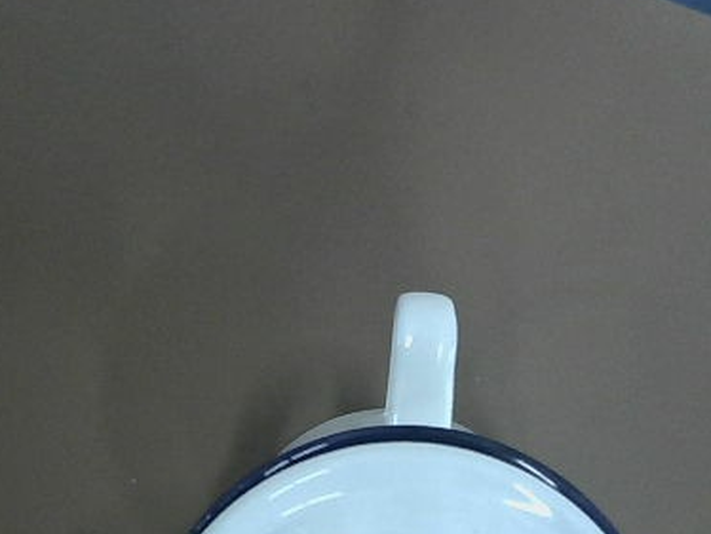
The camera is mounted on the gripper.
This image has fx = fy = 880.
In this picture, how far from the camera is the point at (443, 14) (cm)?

Looks like 28.6 cm.

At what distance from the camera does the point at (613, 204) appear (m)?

The point at (613, 204) sits about 0.282 m away.

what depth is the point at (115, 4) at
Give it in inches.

Roughly 11.3 in.

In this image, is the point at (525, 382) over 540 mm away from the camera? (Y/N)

N

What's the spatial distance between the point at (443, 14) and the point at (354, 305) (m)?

0.097 m

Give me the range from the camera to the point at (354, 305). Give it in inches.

About 11.1 in from the camera.

